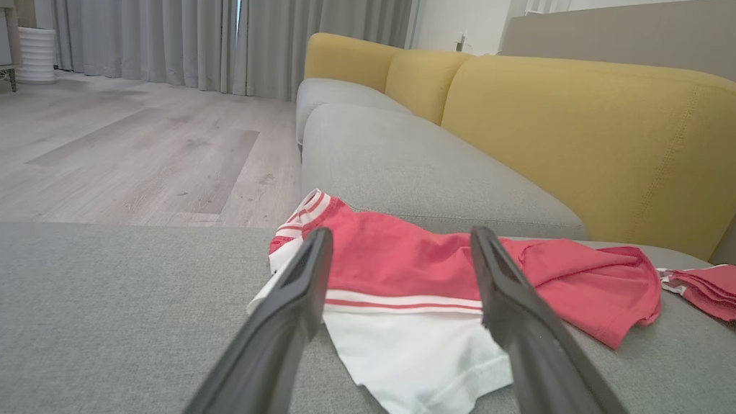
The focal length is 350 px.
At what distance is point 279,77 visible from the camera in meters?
3.358

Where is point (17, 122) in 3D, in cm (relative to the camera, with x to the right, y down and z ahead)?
(-161.5, -39.3, 169.3)

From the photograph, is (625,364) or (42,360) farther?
(625,364)

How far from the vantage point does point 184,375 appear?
0.678 ft

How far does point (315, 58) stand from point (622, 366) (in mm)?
2712

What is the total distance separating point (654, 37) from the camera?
938 millimetres

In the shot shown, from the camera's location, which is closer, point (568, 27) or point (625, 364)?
point (625, 364)

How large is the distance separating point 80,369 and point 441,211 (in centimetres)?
51.2

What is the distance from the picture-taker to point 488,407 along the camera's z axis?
20.9 centimetres

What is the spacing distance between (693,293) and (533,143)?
688 millimetres

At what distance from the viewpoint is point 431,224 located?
1.957 ft

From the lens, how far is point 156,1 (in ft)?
9.816

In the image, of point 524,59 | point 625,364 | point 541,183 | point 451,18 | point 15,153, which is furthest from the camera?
point 451,18

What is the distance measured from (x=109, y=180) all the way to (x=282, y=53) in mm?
2386

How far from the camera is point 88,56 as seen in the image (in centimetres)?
300.5

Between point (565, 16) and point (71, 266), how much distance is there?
1.643 m

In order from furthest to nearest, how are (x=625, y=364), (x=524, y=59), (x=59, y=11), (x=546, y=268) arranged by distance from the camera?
(x=59, y=11)
(x=524, y=59)
(x=546, y=268)
(x=625, y=364)

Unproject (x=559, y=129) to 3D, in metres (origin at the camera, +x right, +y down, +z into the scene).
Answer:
(0.500, -0.203, 0.875)

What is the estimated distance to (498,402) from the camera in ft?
0.694

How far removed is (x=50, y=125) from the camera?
172.8cm

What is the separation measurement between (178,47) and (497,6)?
2.680 m

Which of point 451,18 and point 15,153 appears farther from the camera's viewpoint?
point 451,18

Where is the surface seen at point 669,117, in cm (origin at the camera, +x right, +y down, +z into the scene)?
(57.6, -17.3, 61.4)
